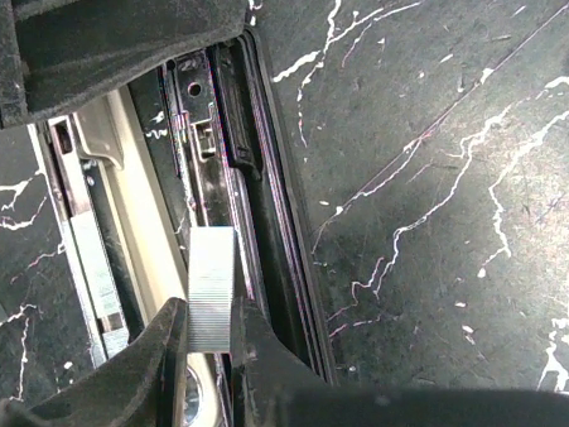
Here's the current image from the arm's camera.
distance camera the surface at x=5, y=417 -> 3.6 centimeters from the camera.
Estimate the distance from the camera to the surface at x=438, y=84. -> Depth: 17.3 centimeters.
camera to the surface at x=263, y=18 distance pls -> It's about 18.9 centimeters away.
How far off is the surface at x=263, y=18 from the surface at x=318, y=313? -> My estimate is 10.1 centimeters.
Taking depth into account, what's the distance between the surface at x=123, y=216 and the surface at x=78, y=22? -> Roughly 7.9 centimeters.
how far apart the surface at x=438, y=84 and the surface at x=268, y=56 -> About 5.6 centimeters, straight-line.
How much further away from here is the surface at x=318, y=313 than the surface at x=78, y=22? -> 5.7 centimeters, approximately.
